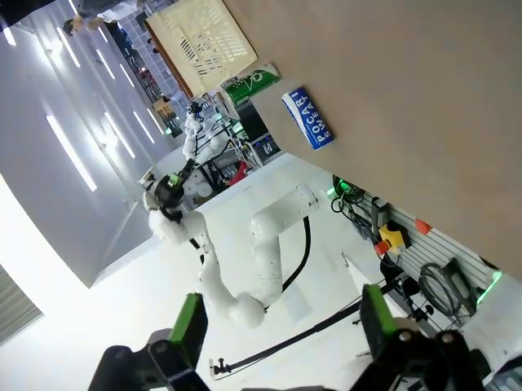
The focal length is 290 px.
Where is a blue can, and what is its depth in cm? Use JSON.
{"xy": [298, 102], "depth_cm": 57.6}
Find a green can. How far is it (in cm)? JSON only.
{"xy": [245, 87], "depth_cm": 65.3}
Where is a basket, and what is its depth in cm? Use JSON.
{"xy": [198, 34], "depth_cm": 65.2}
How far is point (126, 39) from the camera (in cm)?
646.3
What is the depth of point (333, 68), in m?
0.418
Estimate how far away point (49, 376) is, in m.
2.136
